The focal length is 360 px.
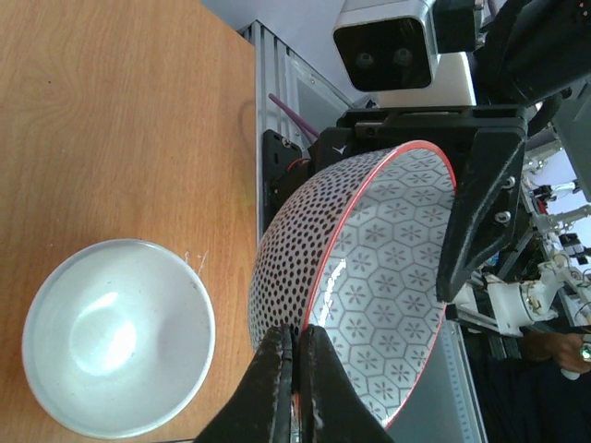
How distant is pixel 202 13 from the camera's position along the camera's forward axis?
1.562 ft

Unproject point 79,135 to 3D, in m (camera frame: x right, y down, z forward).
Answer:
(-0.175, -0.069, 0.295)

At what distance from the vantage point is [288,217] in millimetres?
113

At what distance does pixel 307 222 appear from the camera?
0.339ft

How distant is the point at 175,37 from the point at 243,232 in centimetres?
24.4

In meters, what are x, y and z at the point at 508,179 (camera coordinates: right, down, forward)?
(0.094, -0.017, 0.156)

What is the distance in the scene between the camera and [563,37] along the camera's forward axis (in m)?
0.190

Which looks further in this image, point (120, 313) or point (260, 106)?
point (260, 106)

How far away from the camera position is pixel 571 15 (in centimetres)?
18.6

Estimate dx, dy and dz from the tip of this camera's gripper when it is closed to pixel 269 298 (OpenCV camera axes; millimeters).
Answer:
(-7, -11, 7)

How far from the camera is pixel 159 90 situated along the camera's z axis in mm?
376

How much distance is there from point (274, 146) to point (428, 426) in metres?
0.486

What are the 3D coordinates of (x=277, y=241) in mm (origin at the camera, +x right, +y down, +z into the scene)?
(-5, 7, 110)

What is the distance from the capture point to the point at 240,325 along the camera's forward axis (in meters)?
0.354

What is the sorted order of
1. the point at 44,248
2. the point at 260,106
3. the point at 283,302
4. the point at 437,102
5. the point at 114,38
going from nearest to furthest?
the point at 283,302, the point at 437,102, the point at 44,248, the point at 114,38, the point at 260,106

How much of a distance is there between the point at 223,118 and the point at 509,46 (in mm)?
313

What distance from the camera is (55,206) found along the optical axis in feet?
0.865

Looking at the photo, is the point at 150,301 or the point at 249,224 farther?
the point at 249,224

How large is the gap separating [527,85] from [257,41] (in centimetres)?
44.2

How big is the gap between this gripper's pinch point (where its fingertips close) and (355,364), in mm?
71

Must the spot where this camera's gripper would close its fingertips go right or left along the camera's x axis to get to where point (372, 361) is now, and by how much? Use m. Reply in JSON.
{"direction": "right", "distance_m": 0.034}

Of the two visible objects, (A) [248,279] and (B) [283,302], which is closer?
(B) [283,302]

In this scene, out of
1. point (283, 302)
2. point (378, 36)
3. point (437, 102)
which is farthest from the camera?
point (437, 102)

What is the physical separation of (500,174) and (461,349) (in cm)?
68.1

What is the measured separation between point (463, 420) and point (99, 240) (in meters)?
0.684

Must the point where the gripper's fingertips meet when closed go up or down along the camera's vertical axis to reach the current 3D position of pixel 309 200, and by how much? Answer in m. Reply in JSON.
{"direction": "up", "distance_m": 0.039}

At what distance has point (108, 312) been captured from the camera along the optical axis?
248 mm
